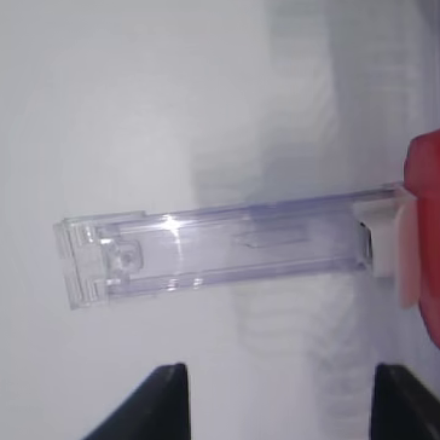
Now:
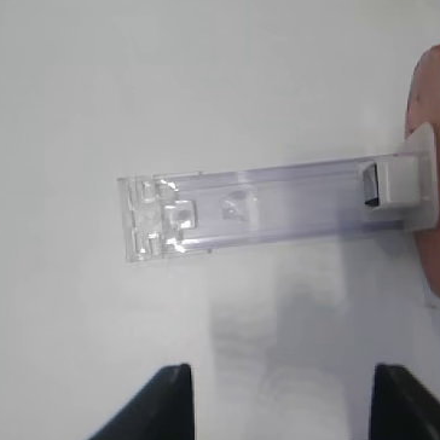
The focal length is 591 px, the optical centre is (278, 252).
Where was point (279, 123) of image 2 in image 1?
[261, 424]
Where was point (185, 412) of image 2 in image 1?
on the gripper
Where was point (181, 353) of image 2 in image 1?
out of view
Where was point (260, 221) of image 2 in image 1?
out of view
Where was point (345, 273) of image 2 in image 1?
out of view
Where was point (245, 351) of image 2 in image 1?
out of view
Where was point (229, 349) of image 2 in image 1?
out of view
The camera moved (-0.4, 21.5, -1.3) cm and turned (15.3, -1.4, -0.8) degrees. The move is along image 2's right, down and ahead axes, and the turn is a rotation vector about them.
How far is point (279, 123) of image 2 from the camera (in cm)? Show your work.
Match in image 1: (261, 424)
Lens distortion: small
Corrected for the turn = (261, 424) rotated by (-15.3, 1.4, 0.8) degrees = (270, 614)
Parallax in y = 614 − 123 = 491 px
Pixels from centre = 614 − 252 = 362 px
Depth = (focal length × move down − pixels from centre × move ahead) ÷ parallax = (591 × 21.5 − 362 × (-1.3)) ÷ 491 = (12706.5 − (-470.6)) ÷ 491 = 13177.1 ÷ 491 = 26.8 cm
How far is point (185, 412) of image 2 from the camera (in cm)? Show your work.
Match in image 1: it moves with the camera, so can't triangulate
Depth ≈ 10.8 cm
